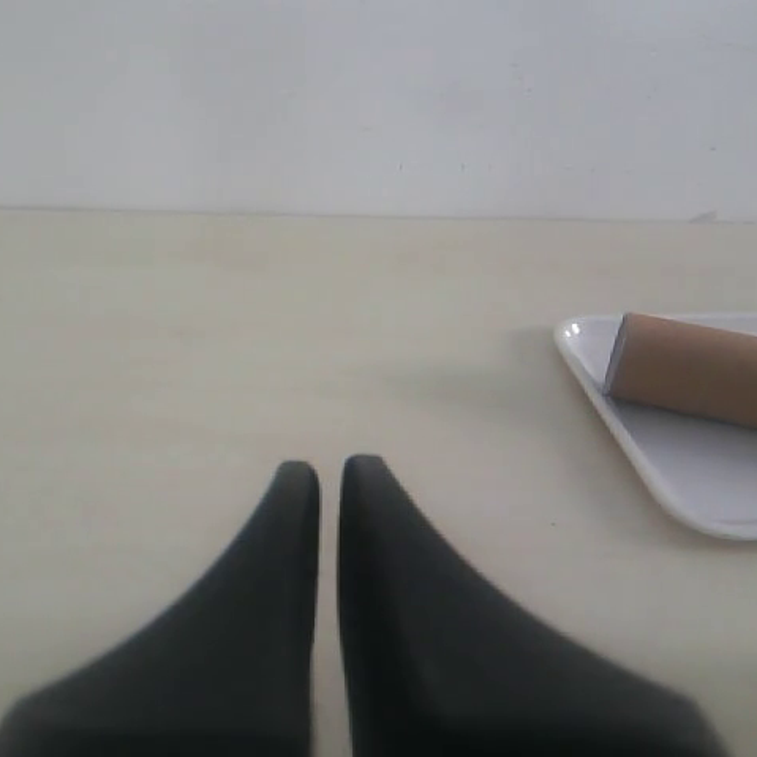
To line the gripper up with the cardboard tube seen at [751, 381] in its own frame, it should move 8.6 in to the right and 3.6 in down.
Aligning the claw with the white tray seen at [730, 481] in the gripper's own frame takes 7.9 in to the right and 5.2 in down.
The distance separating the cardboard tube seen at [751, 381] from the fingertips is 14.2 in.
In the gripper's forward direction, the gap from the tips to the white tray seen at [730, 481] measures 9.6 in.
